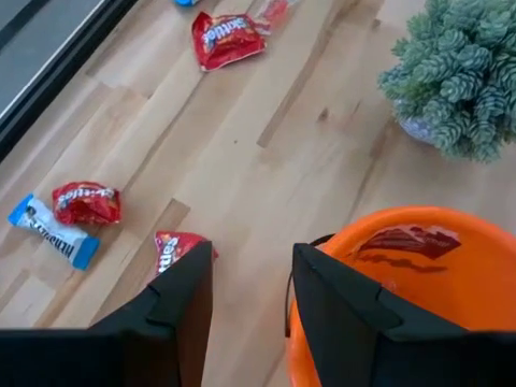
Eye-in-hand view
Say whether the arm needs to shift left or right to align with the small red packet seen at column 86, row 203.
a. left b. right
a. left

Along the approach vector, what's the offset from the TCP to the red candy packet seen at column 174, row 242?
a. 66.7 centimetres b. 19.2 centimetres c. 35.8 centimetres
b. 19.2 centimetres

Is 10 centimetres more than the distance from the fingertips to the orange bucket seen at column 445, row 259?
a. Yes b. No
b. No

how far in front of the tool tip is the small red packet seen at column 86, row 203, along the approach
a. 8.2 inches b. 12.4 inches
a. 8.2 inches

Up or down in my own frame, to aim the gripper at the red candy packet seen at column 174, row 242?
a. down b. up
a. down

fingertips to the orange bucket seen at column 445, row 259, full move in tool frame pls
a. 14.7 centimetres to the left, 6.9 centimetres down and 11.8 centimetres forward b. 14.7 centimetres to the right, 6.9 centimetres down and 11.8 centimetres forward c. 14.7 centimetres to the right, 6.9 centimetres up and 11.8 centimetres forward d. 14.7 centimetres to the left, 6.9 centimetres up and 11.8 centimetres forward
b. 14.7 centimetres to the right, 6.9 centimetres down and 11.8 centimetres forward

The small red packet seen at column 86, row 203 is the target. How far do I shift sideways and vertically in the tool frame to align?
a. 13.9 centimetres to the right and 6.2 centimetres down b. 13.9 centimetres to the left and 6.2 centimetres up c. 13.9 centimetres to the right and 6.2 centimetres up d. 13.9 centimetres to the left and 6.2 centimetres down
d. 13.9 centimetres to the left and 6.2 centimetres down

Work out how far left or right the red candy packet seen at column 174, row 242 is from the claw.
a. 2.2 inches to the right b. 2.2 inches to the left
b. 2.2 inches to the left

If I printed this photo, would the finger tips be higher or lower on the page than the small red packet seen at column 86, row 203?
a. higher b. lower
b. lower

